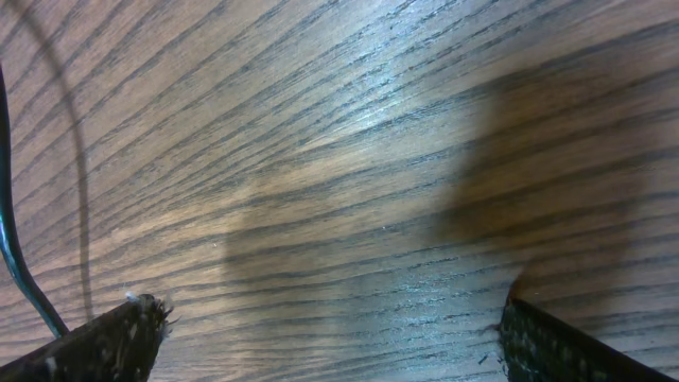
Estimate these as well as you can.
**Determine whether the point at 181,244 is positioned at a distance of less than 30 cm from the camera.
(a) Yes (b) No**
a

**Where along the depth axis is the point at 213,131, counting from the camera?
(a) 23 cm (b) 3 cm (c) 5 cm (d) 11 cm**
d

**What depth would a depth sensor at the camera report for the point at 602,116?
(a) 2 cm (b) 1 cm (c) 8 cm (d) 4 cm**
c

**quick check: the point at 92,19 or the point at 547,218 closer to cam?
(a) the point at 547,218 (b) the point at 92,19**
a

